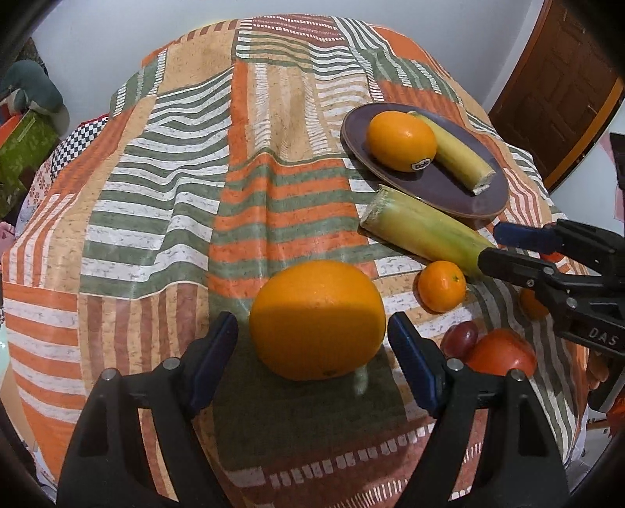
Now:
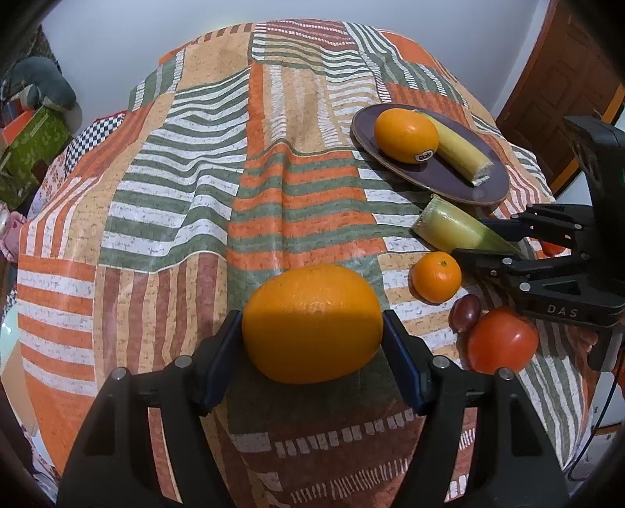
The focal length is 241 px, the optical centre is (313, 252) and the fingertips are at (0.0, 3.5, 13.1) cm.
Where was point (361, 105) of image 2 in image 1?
[353, 105]
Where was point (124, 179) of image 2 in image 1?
[100, 198]
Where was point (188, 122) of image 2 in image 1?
[168, 128]
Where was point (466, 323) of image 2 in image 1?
[463, 347]
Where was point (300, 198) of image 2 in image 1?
[287, 215]
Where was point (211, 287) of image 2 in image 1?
[191, 323]
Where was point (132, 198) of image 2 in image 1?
[109, 219]
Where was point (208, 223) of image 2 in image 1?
[185, 248]
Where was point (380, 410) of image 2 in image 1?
[373, 437]
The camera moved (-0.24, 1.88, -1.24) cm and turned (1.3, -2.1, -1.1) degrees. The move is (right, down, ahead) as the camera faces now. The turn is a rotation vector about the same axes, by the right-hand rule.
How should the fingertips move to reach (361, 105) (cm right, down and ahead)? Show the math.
In image 1: (353, 105)
Lens distortion: too large to triangulate
Estimated depth ≈ 26.1 cm
Right of the camera ≈ 6.2 cm
Down from the camera ≈ -18.7 cm
From the fingertips = (right, down, depth) - fingertips = (6.2, -18.7, 26.1) - (0.0, 3.5, 13.1) = (6.2, -22.2, 13.0) cm
If I closed now, would that point be between the fingertips? no
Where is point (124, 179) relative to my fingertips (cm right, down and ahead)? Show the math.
In image 1: (100, 198)
Lens distortion: too large to triangulate
Estimated depth ≈ 15.0 cm
Right of the camera ≈ -16.0 cm
Down from the camera ≈ -6.2 cm
From the fingertips = (right, down, depth) - fingertips = (-16.0, -6.2, 15.0) - (0.0, 3.5, 13.1) = (-16.0, -9.7, 1.9) cm
If I closed now, would that point be between the fingertips? no
